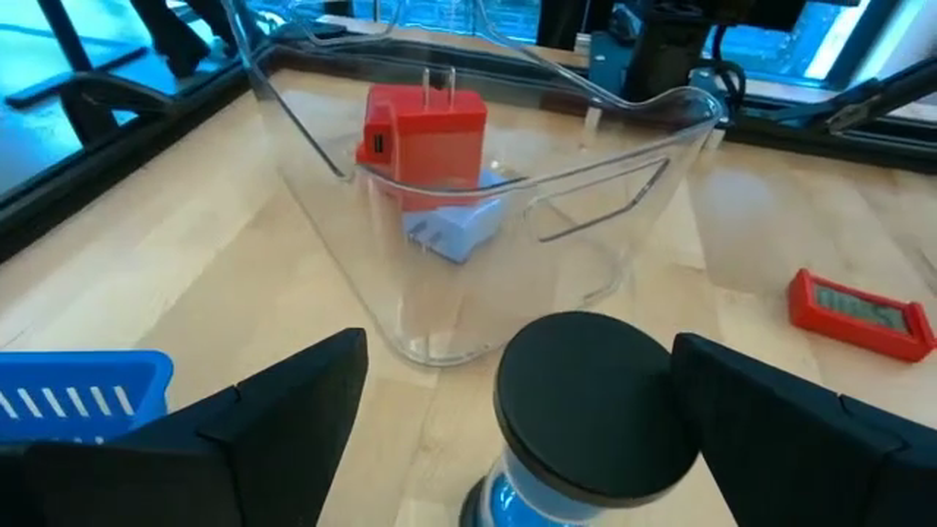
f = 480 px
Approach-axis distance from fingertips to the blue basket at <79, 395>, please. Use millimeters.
Roughly 33 mm ahead of the tips.

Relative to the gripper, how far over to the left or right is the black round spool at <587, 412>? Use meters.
0.014 m right or so.

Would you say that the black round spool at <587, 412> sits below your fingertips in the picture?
Yes.

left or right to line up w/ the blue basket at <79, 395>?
From what I can see, left.

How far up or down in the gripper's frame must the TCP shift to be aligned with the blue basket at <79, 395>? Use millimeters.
It's 37 mm down in the gripper's frame.

